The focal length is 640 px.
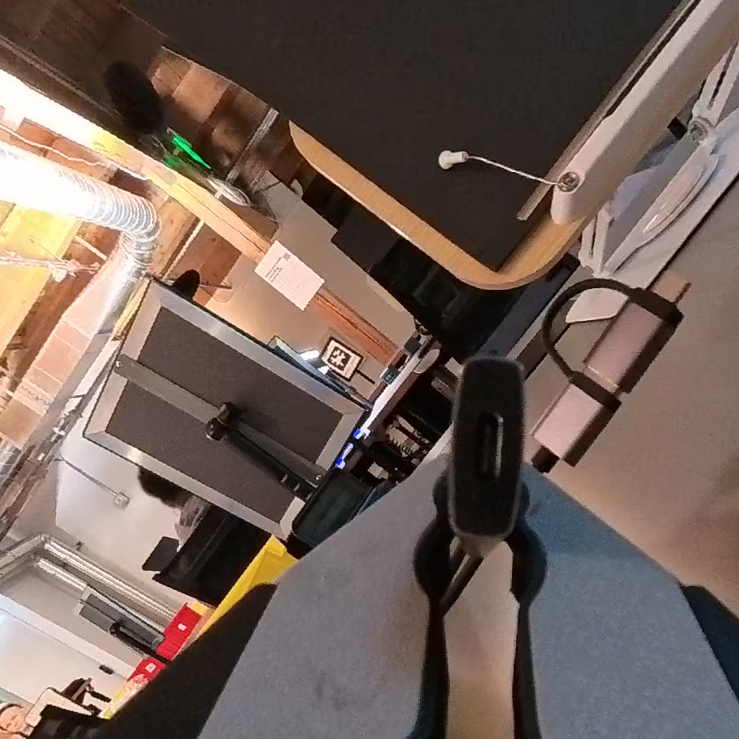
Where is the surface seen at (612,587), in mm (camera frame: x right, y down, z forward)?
(35, 31, 85)

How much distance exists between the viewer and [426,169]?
1.521 ft

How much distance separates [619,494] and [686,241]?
0.845ft

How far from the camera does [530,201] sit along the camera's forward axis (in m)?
0.42

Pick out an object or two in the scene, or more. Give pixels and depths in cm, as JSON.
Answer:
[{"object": "hub", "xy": [487, 445], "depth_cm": 8.5}]

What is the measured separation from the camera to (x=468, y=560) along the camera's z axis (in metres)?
0.35

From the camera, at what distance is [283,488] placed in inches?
37.15

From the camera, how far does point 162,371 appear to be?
3.047 ft

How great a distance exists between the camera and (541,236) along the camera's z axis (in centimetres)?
41.7

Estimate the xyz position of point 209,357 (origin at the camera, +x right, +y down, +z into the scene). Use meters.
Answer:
(-0.199, -0.002, 0.918)

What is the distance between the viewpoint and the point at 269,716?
0.232 ft

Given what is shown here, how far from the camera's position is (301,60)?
0.54 m
